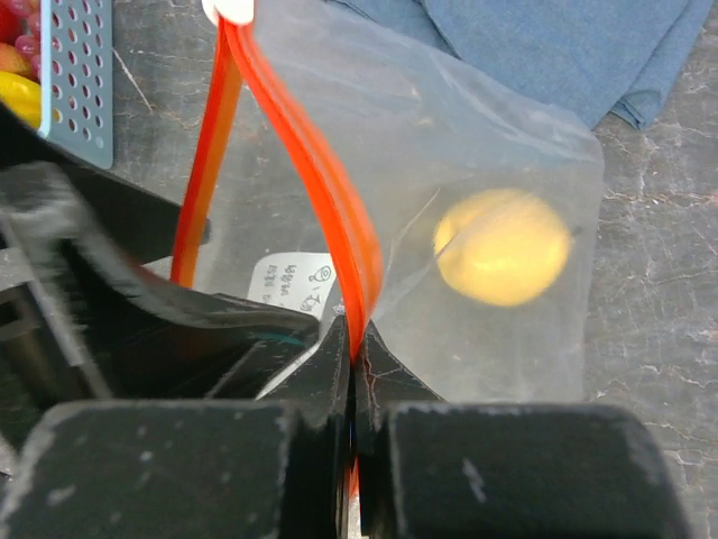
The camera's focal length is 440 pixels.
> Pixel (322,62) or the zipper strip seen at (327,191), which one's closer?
the zipper strip seen at (327,191)
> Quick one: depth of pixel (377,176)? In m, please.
about 0.329 meters
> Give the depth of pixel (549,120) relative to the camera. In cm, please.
about 31.9 centimeters
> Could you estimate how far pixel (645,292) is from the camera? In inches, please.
about 12.8 inches
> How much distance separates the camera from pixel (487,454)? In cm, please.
about 3.2 centimeters
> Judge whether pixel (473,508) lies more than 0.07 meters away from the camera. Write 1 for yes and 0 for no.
0
